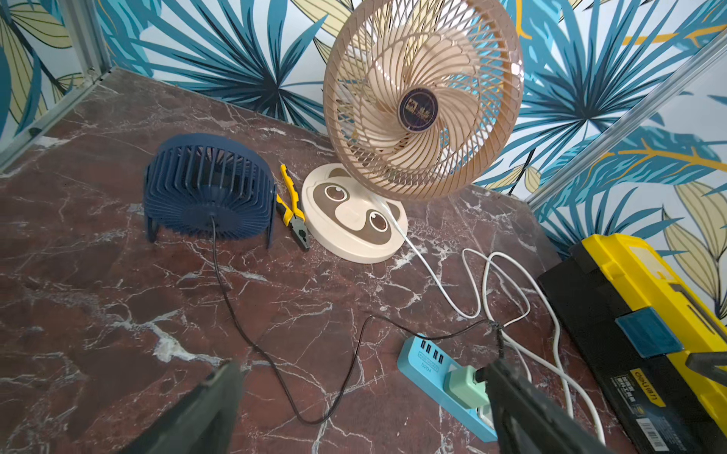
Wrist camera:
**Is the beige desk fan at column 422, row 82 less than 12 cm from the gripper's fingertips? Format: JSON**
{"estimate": false}

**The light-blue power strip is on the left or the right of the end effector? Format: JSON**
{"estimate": "right"}

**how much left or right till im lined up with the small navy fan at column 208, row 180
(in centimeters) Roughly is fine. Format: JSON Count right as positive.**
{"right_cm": -16}

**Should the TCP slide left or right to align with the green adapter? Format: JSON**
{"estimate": "right"}

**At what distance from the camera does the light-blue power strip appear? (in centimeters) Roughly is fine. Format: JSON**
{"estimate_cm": 35}

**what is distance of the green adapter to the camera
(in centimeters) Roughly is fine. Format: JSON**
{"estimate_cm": 32}

